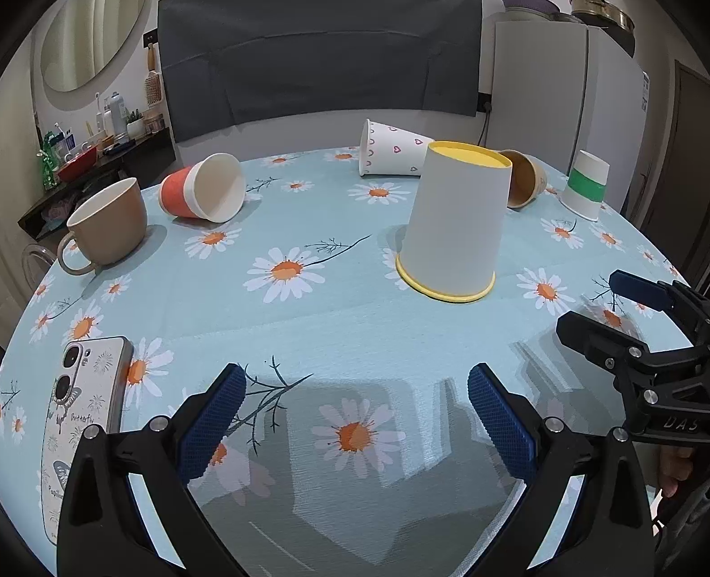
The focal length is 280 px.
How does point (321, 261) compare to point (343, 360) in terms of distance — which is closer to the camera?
point (343, 360)

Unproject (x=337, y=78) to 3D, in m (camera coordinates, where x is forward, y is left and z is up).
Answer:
(0.726, 0.059, 0.697)

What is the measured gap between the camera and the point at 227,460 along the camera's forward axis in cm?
10.3

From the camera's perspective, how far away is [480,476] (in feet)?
0.318

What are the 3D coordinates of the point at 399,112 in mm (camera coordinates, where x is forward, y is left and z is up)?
(856, -160, 643)

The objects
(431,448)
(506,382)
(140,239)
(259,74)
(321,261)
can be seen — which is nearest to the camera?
(431,448)

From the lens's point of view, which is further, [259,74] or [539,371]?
[259,74]

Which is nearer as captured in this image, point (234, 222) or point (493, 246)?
point (493, 246)

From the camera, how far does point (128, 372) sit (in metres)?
0.132

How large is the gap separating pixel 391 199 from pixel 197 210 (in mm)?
201

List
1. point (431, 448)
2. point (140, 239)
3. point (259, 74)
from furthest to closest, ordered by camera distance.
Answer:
point (259, 74) > point (140, 239) > point (431, 448)

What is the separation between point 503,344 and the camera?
15.1cm

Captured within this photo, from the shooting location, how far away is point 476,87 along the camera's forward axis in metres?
0.810

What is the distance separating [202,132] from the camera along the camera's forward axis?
29.45 inches

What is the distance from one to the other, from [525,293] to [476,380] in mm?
117

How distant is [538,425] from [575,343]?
2.66 inches

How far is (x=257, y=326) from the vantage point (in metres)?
0.164

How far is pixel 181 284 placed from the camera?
0.192 meters

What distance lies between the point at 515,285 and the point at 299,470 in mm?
193

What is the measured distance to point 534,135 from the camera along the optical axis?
2.316 ft

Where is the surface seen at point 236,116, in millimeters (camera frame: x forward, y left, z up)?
(745, 401, 582)

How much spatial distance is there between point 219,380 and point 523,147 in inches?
43.56

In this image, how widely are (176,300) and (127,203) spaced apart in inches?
5.33
